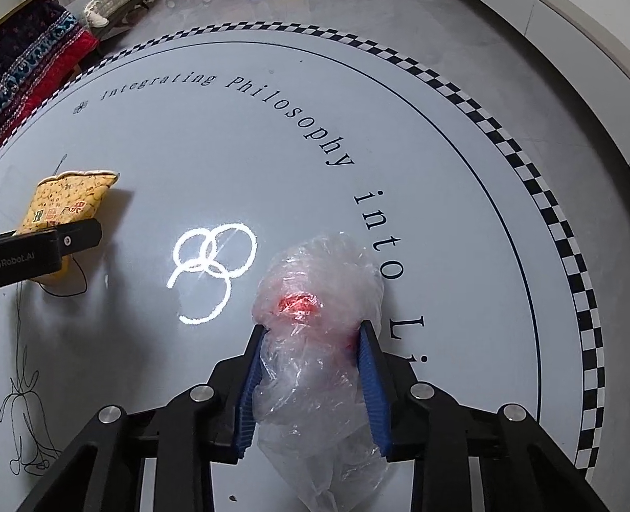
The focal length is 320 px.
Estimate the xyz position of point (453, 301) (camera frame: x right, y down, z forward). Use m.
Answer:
(0.070, 0.023, 0.147)

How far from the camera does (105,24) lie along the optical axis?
1071 millimetres

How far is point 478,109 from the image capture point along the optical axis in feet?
0.67

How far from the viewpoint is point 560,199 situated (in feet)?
2.14

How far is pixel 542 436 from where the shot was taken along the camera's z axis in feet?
0.17

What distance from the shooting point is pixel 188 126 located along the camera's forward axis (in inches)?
8.72

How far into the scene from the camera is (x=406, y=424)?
0.221ft

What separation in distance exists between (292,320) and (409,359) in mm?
66

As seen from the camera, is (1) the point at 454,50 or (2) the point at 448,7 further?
(2) the point at 448,7

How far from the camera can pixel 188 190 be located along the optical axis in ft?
0.63

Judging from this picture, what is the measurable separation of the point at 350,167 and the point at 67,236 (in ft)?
0.58

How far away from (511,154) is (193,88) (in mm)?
273

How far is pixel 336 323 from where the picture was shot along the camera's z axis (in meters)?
0.11

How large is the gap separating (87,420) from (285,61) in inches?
12.58

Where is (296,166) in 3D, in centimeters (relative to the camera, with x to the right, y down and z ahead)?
(-1.2, -5.6, 19.1)

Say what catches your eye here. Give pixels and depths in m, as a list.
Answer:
- plastic bag (318, 351): 0.101 m

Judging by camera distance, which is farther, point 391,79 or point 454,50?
point 454,50

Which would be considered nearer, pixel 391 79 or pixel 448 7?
pixel 391 79
